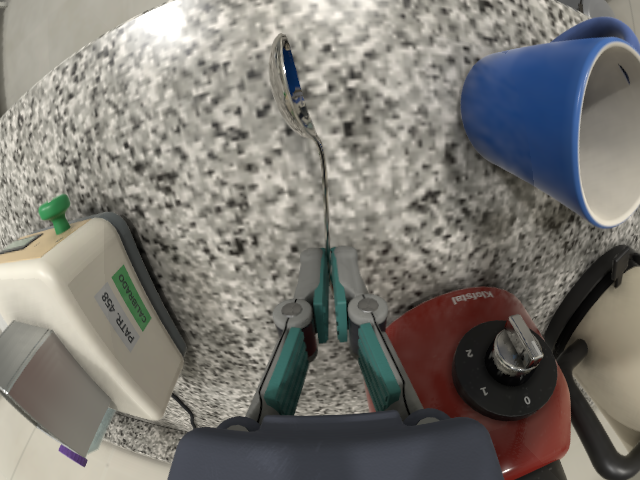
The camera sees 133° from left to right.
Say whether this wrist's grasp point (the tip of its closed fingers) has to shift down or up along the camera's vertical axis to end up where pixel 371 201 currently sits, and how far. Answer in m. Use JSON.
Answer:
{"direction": "up", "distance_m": 0.045}

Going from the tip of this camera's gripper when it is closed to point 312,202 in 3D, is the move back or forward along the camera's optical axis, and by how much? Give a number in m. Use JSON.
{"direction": "forward", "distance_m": 0.036}

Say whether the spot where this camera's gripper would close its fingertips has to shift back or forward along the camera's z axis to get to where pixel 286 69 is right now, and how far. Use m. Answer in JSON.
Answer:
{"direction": "back", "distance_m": 0.035}

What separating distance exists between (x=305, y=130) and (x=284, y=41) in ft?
0.13

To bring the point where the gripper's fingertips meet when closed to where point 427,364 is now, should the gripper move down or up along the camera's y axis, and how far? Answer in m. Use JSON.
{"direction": "down", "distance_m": 0.059}

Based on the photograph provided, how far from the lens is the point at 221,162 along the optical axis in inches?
6.24

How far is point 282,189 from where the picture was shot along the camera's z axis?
167 millimetres

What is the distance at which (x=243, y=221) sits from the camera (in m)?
0.18

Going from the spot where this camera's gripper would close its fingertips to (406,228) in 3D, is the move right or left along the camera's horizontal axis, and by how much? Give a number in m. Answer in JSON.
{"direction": "right", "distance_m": 0.053}

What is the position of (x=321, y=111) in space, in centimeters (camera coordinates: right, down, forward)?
(0.1, -7.3, 14.4)

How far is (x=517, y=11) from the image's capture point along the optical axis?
101mm

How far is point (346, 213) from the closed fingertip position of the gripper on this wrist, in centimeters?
5.6

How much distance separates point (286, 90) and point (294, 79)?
27 millimetres

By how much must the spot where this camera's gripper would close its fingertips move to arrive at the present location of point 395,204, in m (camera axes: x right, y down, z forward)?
(0.043, -0.043, 0.036)

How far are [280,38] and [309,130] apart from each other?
0.04 m

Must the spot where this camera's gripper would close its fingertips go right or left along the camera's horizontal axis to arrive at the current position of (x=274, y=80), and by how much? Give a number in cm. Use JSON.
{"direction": "left", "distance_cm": 2.2}

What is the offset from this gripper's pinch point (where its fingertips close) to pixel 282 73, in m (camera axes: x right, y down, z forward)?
(-0.018, -0.078, -0.052)

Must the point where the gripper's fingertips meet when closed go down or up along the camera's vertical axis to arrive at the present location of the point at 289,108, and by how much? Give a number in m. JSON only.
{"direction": "up", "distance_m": 0.068}

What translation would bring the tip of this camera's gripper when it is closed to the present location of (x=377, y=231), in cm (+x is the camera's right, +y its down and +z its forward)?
(3.3, -2.6, 4.5)

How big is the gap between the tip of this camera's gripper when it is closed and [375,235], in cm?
6.1
